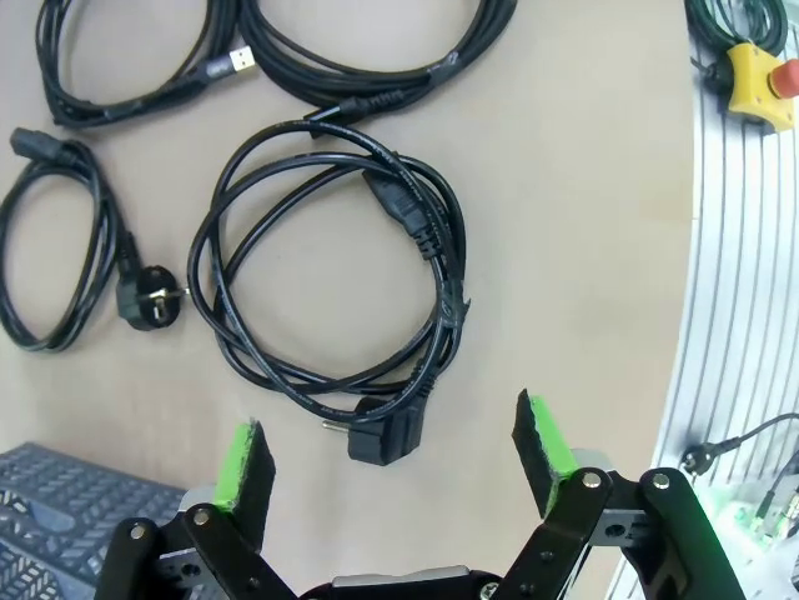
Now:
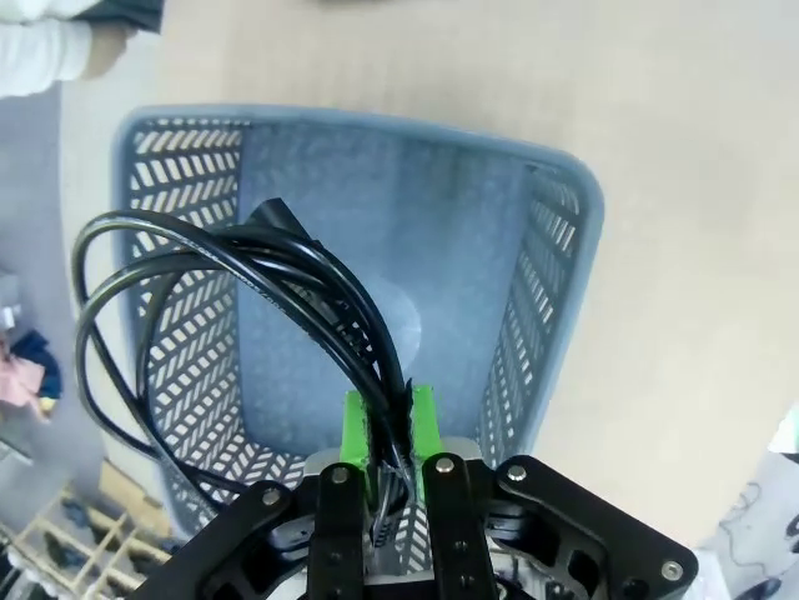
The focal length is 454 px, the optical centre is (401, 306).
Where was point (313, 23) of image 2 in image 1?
[35, 370]
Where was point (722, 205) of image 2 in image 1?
[403, 519]
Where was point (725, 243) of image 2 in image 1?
[418, 550]
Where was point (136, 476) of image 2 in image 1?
out of view
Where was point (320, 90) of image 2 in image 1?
[51, 427]
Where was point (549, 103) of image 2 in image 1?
[200, 448]
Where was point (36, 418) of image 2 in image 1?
out of view
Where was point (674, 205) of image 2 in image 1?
[344, 526]
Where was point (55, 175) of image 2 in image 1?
out of view
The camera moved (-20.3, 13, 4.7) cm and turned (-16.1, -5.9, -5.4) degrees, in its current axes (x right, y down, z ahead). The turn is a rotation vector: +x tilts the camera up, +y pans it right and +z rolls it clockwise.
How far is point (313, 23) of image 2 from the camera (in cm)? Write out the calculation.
Same point in image 1: (35, 370)
Lens distortion: too large to triangulate
Depth ≈ 25.5 cm
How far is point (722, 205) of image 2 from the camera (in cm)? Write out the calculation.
Same point in image 1: (403, 519)
Lens distortion: too large to triangulate
Depth ≈ 25.7 cm
